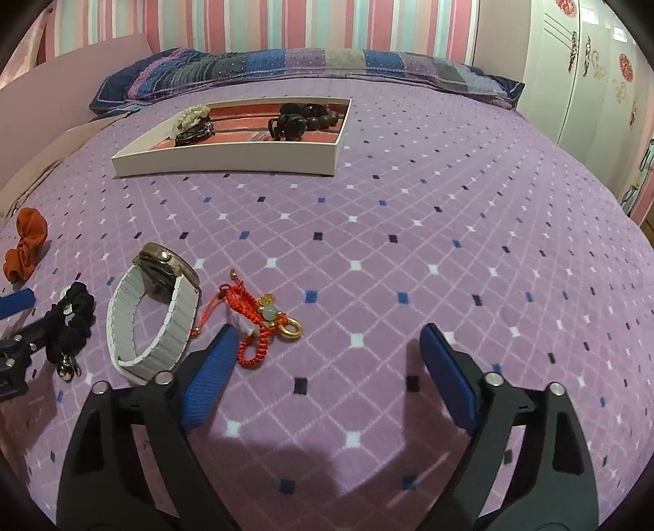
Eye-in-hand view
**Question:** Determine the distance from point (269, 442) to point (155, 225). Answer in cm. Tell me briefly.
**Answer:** The vector from point (269, 442) to point (155, 225) has a length of 19.6 centimetres.

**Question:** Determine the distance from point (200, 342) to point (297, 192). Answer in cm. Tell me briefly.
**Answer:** The vector from point (200, 342) to point (297, 192) has a length of 15.3 centimetres.

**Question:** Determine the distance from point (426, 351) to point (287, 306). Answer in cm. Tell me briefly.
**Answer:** The vector from point (426, 351) to point (287, 306) has a length of 7.7 centimetres.

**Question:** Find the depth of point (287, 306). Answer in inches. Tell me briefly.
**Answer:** The estimated depth of point (287, 306) from the camera is 5.4 inches.

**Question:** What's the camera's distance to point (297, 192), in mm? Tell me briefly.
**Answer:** Point (297, 192) is at a depth of 223 millimetres.

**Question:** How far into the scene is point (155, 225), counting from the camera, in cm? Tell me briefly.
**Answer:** Point (155, 225) is at a depth of 18.8 centimetres.

